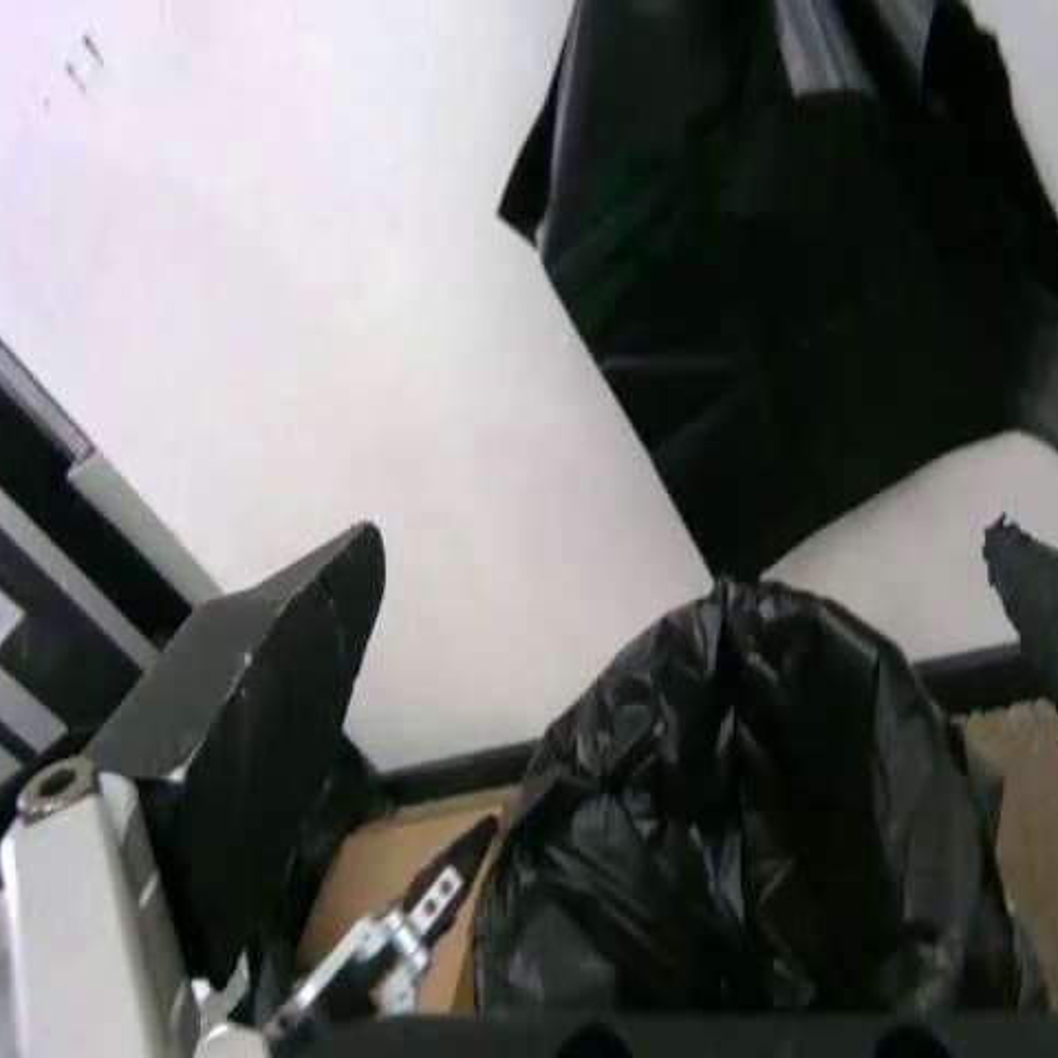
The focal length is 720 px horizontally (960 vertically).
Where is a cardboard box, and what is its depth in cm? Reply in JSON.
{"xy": [378, 860], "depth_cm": 88.2}
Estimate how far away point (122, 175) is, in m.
0.58
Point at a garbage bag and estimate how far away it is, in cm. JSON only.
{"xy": [783, 210], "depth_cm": 42.2}
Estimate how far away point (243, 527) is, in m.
0.79
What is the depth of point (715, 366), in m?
0.48
